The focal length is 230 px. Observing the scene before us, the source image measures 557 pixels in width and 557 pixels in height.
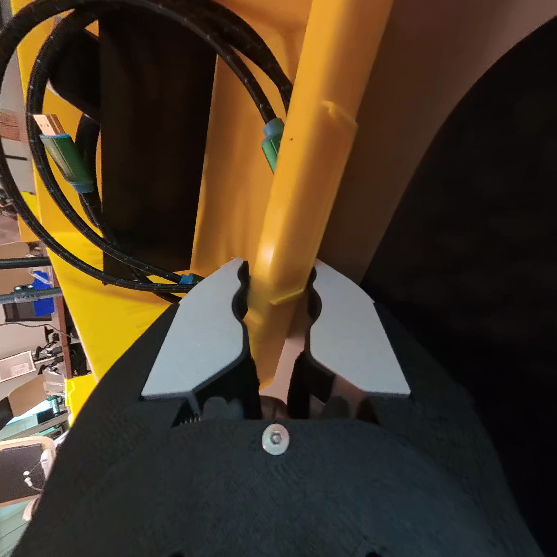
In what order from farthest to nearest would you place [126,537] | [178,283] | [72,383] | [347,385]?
1. [72,383]
2. [178,283]
3. [347,385]
4. [126,537]

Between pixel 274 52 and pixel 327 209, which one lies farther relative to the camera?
pixel 274 52

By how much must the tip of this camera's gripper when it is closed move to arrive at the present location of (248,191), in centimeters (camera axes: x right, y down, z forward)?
(-2.2, -5.5, 3.0)

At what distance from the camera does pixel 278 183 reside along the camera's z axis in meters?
0.091

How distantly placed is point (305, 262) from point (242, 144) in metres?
0.117

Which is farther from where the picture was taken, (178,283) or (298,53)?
(178,283)

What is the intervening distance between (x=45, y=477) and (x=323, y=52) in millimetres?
1167

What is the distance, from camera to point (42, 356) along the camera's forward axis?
2.241 meters

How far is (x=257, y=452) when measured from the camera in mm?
47

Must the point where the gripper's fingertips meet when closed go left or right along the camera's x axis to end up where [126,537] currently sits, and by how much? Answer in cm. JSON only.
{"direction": "left", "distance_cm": 2.4}

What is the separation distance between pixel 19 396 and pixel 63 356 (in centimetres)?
58.3

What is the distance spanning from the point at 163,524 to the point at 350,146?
11.7 cm

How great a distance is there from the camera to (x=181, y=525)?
3.9 cm

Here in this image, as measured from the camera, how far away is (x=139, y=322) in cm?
16.0

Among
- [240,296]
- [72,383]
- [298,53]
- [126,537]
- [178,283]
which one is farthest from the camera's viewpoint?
[72,383]

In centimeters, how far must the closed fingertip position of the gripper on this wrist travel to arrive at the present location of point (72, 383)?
63.4

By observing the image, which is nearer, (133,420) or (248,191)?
(133,420)

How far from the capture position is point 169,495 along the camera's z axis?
42mm

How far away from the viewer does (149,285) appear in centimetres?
16.6

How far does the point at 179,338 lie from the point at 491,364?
10.6 centimetres

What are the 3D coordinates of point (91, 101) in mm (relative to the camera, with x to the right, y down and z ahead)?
(-119, -113, 149)

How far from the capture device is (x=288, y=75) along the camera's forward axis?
13.8 centimetres

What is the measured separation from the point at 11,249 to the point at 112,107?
193.6 centimetres

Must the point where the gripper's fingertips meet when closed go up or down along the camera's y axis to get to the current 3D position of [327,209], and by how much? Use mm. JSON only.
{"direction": "up", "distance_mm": 20}

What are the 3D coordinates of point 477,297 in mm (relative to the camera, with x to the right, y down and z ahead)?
(69, 7, 81)

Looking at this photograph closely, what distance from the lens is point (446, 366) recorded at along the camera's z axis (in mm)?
90

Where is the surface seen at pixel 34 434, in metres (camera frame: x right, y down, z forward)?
(-4.651, 2.969, 4.457)
